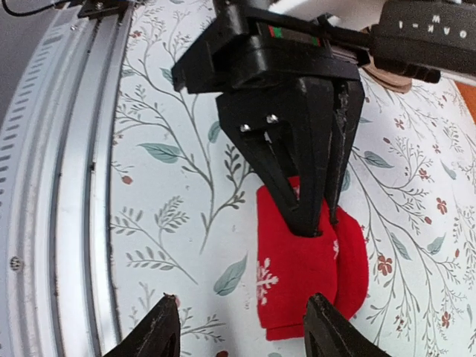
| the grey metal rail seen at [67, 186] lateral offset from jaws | left 5 in |
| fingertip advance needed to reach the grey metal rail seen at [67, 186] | 3 in |
